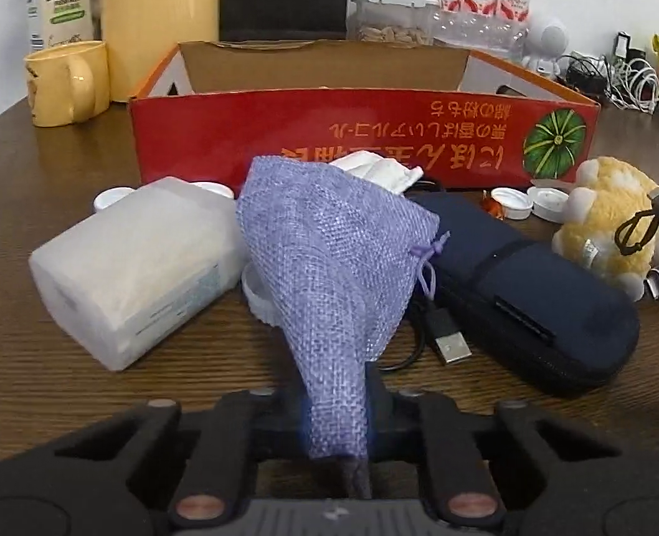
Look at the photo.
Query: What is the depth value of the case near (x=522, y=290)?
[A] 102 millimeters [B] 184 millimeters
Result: [B]
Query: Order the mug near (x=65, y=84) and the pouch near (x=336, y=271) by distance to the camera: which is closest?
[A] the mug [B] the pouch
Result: [B]
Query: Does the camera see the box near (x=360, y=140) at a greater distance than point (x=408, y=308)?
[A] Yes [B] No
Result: [A]
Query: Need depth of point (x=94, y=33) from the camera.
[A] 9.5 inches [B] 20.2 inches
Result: [B]
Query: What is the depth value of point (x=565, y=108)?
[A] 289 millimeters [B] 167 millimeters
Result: [A]
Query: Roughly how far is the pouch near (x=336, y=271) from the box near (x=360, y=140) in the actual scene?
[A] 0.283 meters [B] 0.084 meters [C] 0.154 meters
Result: [C]
